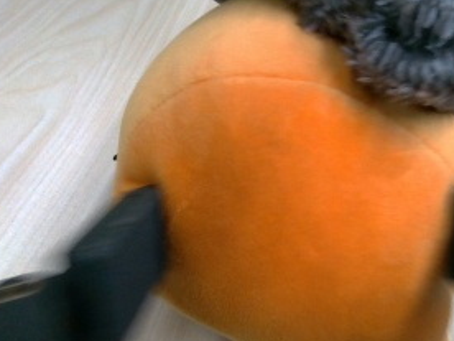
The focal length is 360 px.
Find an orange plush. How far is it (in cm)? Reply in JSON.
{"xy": [306, 172], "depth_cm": 7.6}
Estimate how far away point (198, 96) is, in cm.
7.7
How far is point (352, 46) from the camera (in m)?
0.083
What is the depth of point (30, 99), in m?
0.184
